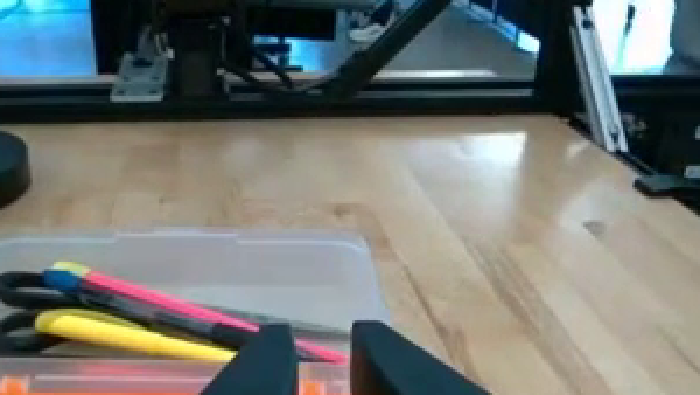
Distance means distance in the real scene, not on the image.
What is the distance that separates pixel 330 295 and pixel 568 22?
1.522 ft

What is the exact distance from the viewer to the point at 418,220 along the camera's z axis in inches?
21.92

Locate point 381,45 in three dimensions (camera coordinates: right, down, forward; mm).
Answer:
(29, -154, 783)

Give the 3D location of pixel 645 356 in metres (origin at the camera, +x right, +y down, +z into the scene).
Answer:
(0.153, 0.084, 0.418)

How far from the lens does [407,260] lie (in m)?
0.50

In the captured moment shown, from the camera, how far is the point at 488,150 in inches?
27.67

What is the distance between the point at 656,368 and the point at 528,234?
6.09 inches

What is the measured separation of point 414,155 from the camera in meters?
0.68

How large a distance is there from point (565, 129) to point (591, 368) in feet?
1.31

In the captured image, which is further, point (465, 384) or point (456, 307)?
point (456, 307)

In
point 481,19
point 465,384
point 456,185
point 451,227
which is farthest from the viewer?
point 481,19

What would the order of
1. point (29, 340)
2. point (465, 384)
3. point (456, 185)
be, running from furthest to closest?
1. point (456, 185)
2. point (29, 340)
3. point (465, 384)

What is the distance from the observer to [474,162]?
67.0cm

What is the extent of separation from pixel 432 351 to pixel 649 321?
13.3cm

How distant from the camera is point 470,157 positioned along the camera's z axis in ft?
2.23

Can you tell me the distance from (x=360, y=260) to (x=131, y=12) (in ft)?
2.52

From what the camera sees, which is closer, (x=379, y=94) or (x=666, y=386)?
(x=666, y=386)

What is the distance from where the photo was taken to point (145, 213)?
0.54m

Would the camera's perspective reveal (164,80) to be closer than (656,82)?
Yes

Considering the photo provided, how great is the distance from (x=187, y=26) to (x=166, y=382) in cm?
47.2

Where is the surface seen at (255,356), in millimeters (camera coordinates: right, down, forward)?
(-12, 19, 91)

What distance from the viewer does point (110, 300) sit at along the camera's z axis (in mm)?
396

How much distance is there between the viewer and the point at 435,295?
45.9cm
